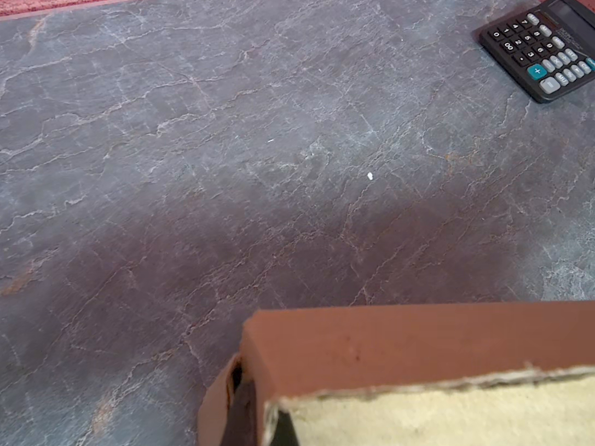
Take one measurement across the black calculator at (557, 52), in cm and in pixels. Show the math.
True size ≈ 12.1 cm
Endpoints: (533, 8), (577, 88)
Apparent size = √((577 - 533)² + (88 - 8)²) = 91 px
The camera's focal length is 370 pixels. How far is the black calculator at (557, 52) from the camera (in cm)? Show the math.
Depth = focal length · true size / apparent size = 370 · 12.1 / 91 = 49.2 cm
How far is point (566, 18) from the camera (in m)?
0.483
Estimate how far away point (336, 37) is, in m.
0.436
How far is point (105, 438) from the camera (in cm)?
21.9
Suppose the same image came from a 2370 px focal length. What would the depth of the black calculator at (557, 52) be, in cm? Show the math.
Depth = focal length · true size / apparent size = 2370 · 12.1 / 91 = 315.1 cm
